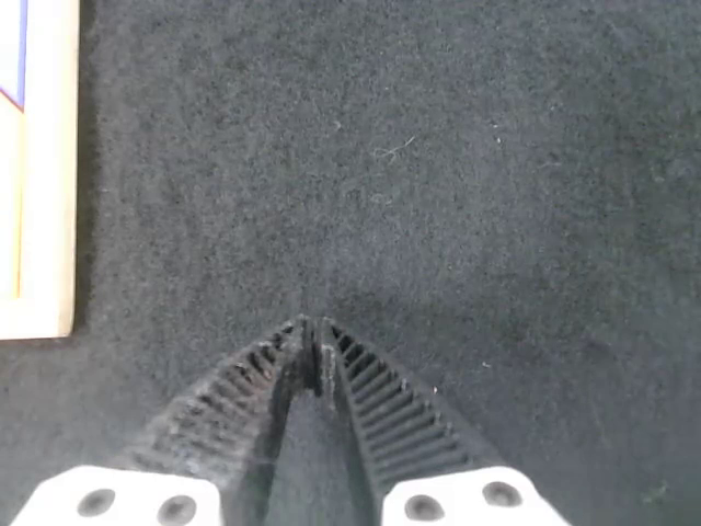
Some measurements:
[INFO] 3D distance between point column 583, row 288 and point column 445, row 377 (centimetres): 4.7
[INFO] point column 664, row 38 observed depth (centimetres): 14.9
[INFO] straight-line distance point column 664, row 38 to point column 309, row 407 (centimetres): 15.0
[INFO] point column 592, row 307 distance from lens (centimetres): 14.1
[INFO] depth reading for point column 445, row 377 (centimetres): 13.8
[INFO] camera depth of point column 583, row 288 (centimetres): 14.2
